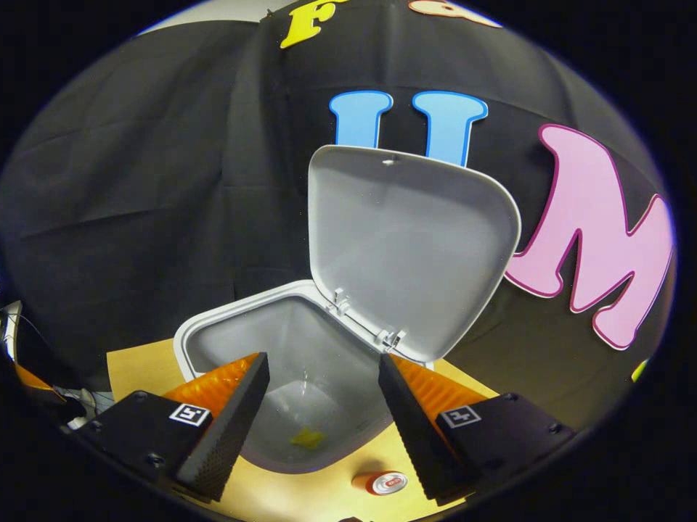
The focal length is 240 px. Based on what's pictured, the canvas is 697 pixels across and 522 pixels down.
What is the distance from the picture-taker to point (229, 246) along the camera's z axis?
0.71m

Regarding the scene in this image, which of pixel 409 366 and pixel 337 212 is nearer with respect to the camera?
pixel 409 366

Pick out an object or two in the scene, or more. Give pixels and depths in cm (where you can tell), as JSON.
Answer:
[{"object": "pop can", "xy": [380, 483]}, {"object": "bin", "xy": [229, 330], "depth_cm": 21.7}, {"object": "raised lid", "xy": [411, 246], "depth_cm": 16.5}, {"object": "yellow crumpled paper", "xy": [308, 437]}]

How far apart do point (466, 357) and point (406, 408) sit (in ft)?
1.54

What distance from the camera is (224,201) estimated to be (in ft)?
2.09

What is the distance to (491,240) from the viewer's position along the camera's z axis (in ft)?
0.39

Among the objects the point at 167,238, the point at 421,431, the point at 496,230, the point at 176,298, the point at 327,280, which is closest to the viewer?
the point at 421,431

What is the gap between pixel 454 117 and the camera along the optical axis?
0.922 feet

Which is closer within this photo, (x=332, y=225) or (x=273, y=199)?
(x=332, y=225)

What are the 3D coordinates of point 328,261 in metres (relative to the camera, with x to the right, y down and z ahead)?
(-0.020, 0.000, 0.237)

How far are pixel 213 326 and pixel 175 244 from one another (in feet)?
2.04

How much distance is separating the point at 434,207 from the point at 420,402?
127mm

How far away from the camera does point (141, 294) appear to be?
587 millimetres

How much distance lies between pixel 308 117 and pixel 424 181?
0.50 metres

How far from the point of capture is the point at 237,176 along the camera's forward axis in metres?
0.60

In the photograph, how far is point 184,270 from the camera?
680mm

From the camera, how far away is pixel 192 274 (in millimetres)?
708

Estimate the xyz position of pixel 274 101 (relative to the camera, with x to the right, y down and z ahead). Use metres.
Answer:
(-0.191, -0.521, 0.484)
